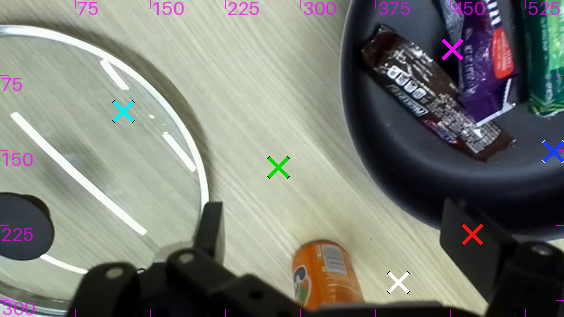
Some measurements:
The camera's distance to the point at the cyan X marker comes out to 32.4 centimetres.
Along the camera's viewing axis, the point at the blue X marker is 34.7 centimetres out.
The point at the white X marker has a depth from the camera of 40.4 centimetres.
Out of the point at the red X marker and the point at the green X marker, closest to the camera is the point at the red X marker.
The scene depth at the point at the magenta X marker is 31.7 centimetres.
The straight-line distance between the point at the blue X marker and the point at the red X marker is 26.2 centimetres.
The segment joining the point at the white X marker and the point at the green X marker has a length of 17.3 centimetres.
